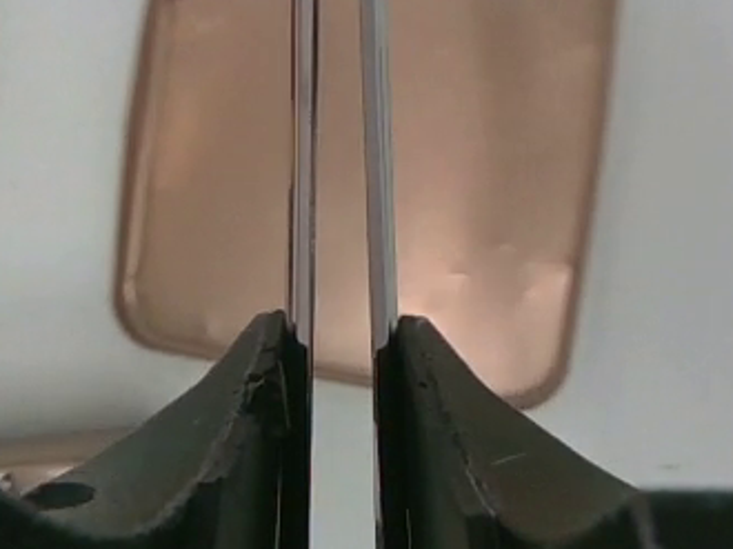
the spot at pixel [47, 56] range from camera ... 371 millimetres.
the spot at pixel [141, 481] distance from the spot at pixel [543, 481] ... 36 millimetres.
camera depth of the spot at pixel [374, 141] ... 341 millimetres.
